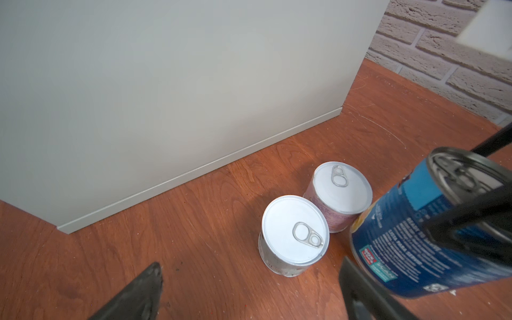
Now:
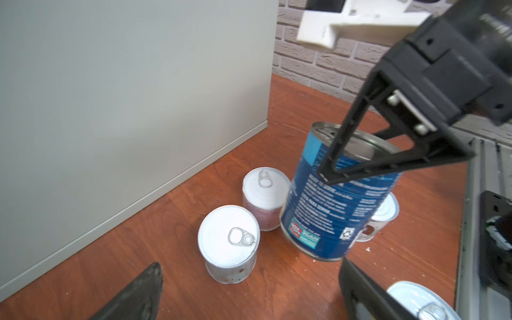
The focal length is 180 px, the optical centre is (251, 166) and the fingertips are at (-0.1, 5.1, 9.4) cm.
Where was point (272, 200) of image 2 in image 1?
[345, 203]
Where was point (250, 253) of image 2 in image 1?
[316, 255]
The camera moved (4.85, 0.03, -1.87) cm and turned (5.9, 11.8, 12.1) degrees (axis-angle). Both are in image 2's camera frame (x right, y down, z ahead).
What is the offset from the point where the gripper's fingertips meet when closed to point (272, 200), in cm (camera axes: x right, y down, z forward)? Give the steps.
Same point in image 1: (345, 203)
Lens distortion: small
With the camera's turn undone = (345, 203) rotated by (-5.9, -11.8, -12.1) degrees = (310, 203)
Shift in x = 310 - 272 = 38 px
Pixels from centre = 310 - 251 = 59 px
Depth = (focal length * move right - pixels from centre * move ahead) / shift = (180 * 4.85 - 59 * (-1.87)) / 38 = (873 - (-110.33)) / 38 = 983.33 / 38 = 25.9 cm
Right of the camera: about 3.0 cm
Down from the camera: about 4.6 cm
Offset = (right, down, depth) - fingertips = (3.0, 4.6, 25.9) - (-0.1, 5.1, 9.4) = (3.1, -0.5, 16.5) cm
Between the fingers? no
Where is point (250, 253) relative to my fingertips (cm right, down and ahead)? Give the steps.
Same point in image 1: (316, 255)
Lens distortion: small
With the camera's turn undone = (316, 255) rotated by (-5.9, -11.8, -12.1) degrees = (298, 261)
Shift in x = 298 - 250 = 48 px
Pixels from centre = 298 - 251 = 47 px
Depth = (focal length * move right - pixels from centre * move ahead) / shift = (180 * 4.85 - 47 * (-1.87)) / 48 = (873 - (-87.89)) / 48 = 960.89 / 48 = 20.0 cm
Right of the camera: about -0.1 cm
Down from the camera: about 8.9 cm
Offset = (right, down, depth) - fingertips = (-0.1, 8.9, 20.0) - (-0.1, 5.1, 9.4) = (0.0, 3.8, 10.6) cm
Between the fingers? no
